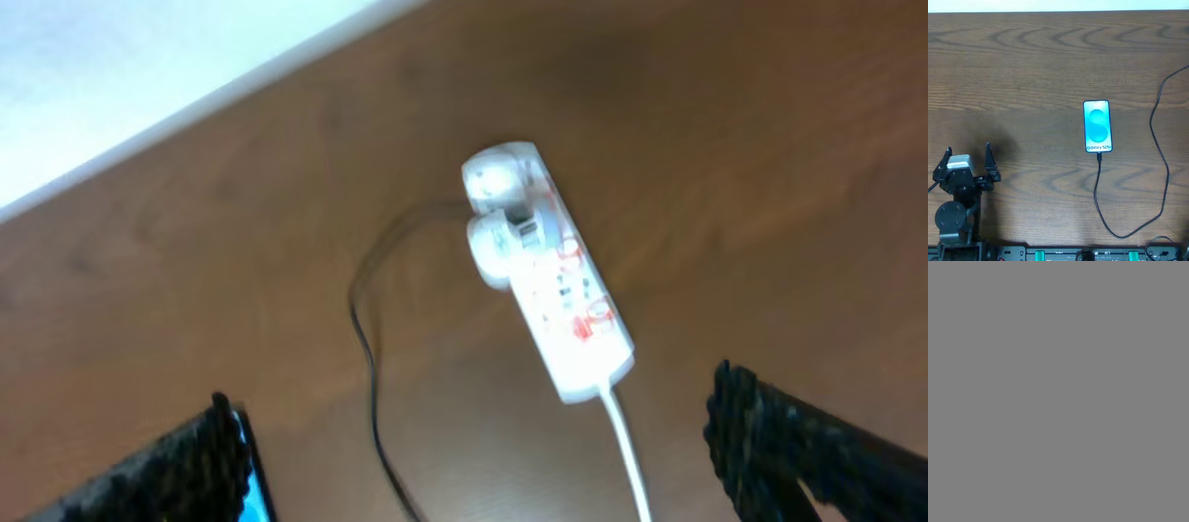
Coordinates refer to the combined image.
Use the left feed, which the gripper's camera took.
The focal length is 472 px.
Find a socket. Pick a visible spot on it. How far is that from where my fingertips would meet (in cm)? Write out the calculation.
Where the fingertips would meet: pixel (458, 431), depth ≈ 9.5 cm
Socket: pixel (550, 272), depth ≈ 37.2 cm
Ahead = object depth - fingertip depth = 37.2 - 9.5 = 27.7 cm
Right of the fingertips ≈ 7.2 cm
Down from the fingertips ≈ -2.4 cm
Distance = √(ahead² + right² + down²) = √(27.7² + 7.2² + (-2.4)²) = 28.7 cm
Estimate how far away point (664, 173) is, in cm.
38.9
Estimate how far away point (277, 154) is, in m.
0.478
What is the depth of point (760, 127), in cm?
37.7
